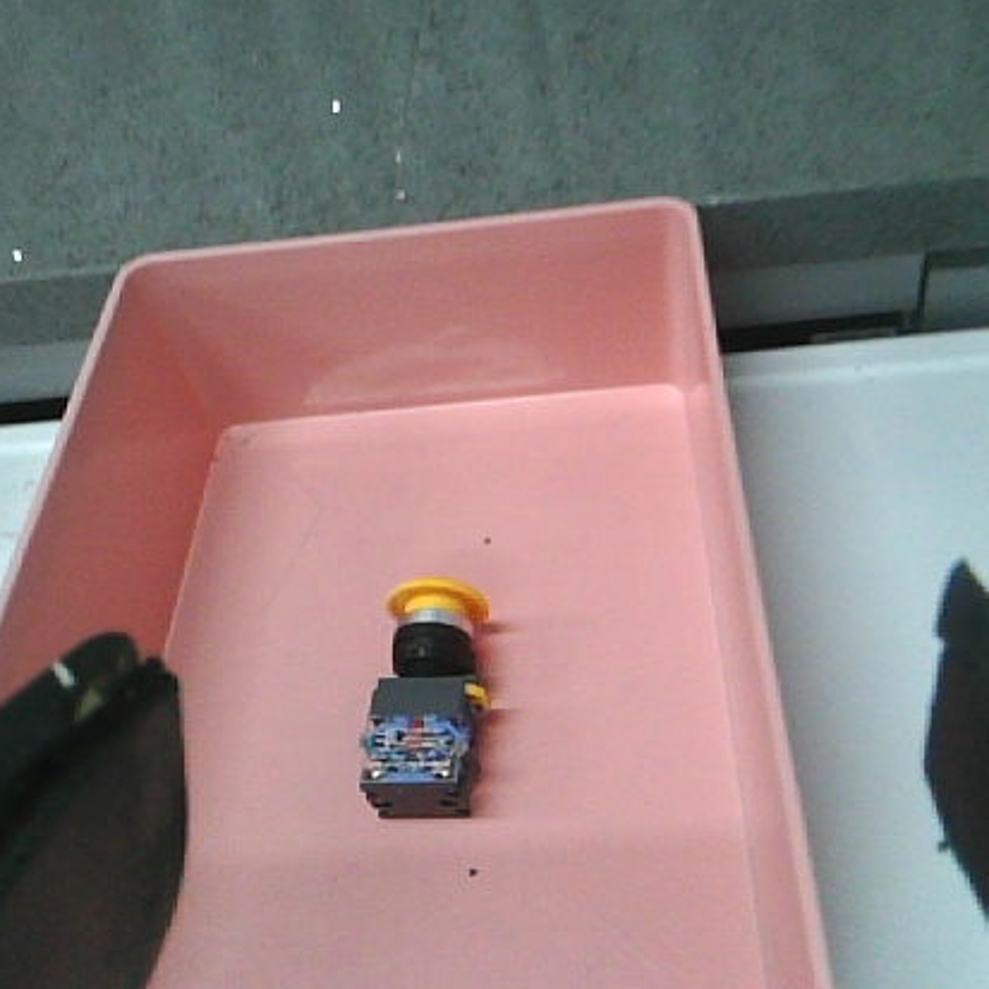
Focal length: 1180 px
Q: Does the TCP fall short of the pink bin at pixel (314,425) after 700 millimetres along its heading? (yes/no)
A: No
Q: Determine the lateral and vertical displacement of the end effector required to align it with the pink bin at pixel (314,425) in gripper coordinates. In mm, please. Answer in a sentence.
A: It's 103 millimetres to the left and 138 millimetres down.
